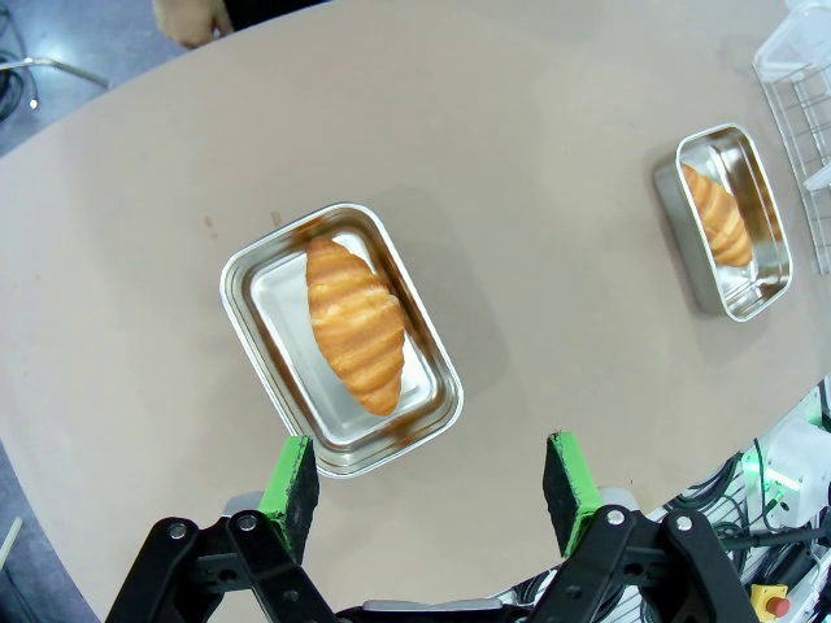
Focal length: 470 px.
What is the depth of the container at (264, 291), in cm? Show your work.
True size ≈ 19.6 cm
Edge pixels: (284, 228), (398, 455)
Size in pixels = √((398 - 284)² + (455 - 228)²) = 254 px
Depth = focal length × true size / size in pixels = 470 × 19.6 / 254 = 36.3 cm
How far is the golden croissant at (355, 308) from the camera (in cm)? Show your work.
True size ≈ 11.7 cm
Edge pixels: (351, 253), (363, 405)
Size in pixels = √((363 - 351)² + (405 - 253)²) = 152 px
Depth = focal length × true size / size in pixels = 470 × 11.7 / 152 = 36.2 cm
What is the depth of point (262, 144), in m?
0.365
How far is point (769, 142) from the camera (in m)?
0.437
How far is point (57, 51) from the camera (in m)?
1.051
